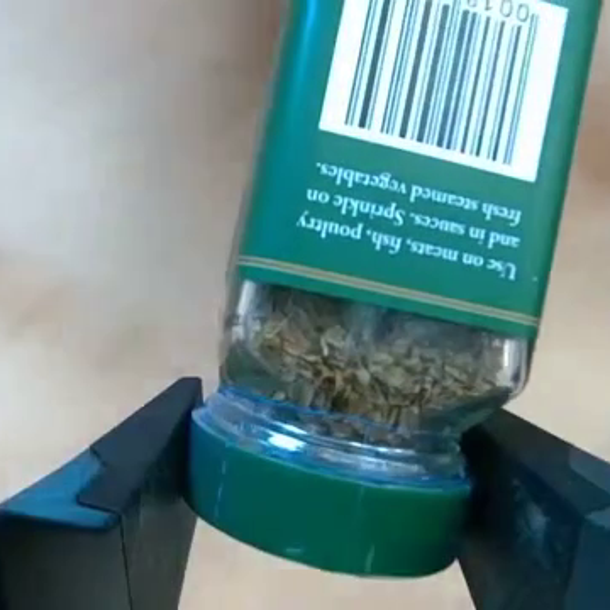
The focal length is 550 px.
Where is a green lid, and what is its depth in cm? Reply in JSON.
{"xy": [351, 526], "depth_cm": 6.8}
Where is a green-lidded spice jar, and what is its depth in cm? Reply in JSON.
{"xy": [393, 253], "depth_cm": 7.0}
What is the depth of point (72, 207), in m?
0.144
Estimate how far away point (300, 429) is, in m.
0.074
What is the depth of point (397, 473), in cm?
7.2
